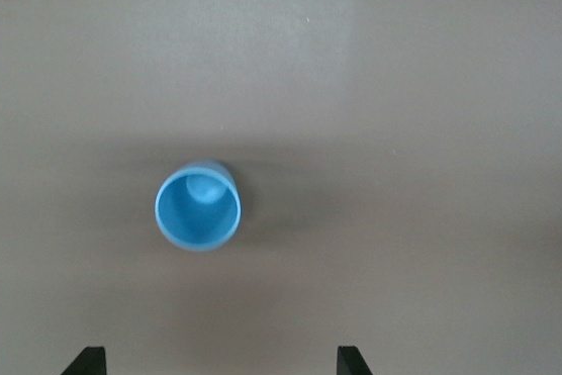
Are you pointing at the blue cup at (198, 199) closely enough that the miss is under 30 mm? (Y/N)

N

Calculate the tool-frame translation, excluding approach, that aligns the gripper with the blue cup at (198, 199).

left by 49 mm, then up by 44 mm

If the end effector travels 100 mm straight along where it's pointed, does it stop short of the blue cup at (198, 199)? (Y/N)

Y

